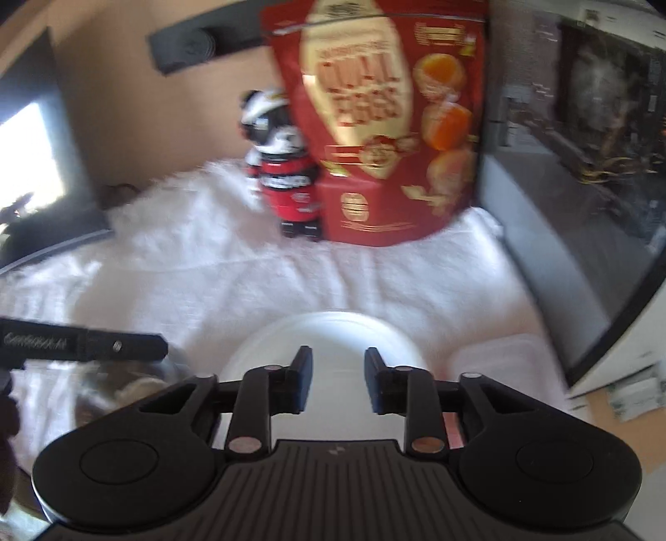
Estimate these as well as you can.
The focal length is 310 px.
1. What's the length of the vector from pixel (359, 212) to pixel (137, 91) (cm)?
45.3
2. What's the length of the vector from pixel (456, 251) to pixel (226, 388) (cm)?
40.9
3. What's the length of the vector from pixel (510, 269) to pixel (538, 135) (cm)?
19.2
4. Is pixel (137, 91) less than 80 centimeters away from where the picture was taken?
yes
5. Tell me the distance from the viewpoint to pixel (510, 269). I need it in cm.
34.9
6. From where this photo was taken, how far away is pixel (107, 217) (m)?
0.425
